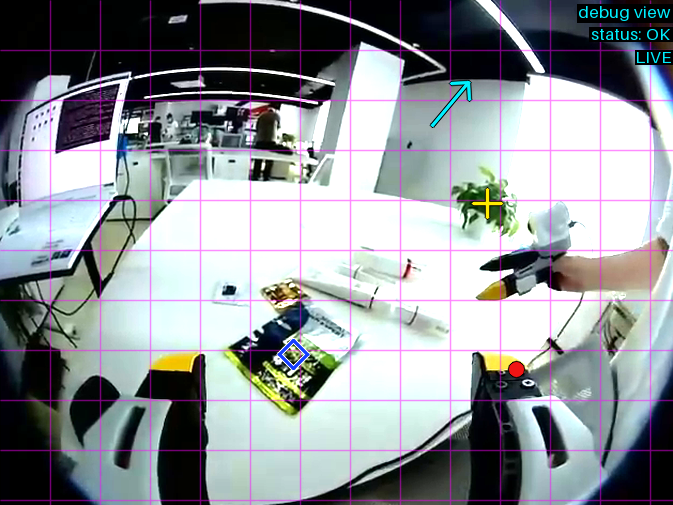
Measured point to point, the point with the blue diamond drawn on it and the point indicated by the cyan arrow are 365.7 cm apart.
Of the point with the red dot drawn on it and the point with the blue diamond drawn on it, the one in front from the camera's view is the point with the red dot drawn on it.
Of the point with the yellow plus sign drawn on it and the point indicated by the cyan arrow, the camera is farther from the point indicated by the cyan arrow.
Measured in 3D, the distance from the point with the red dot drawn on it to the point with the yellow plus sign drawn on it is 107.4 cm.
